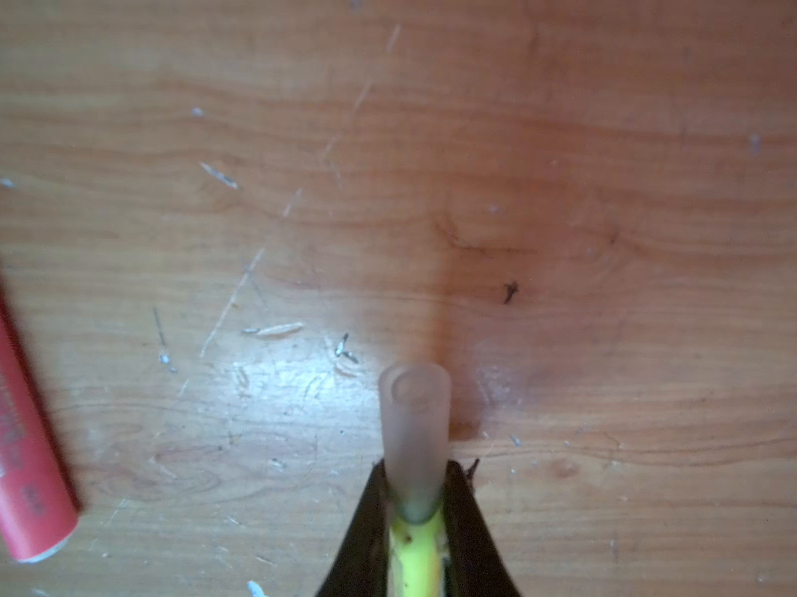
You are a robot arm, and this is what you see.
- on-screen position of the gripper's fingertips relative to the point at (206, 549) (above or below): above
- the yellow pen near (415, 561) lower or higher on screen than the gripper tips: lower
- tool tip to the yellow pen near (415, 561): 1.7 centimetres
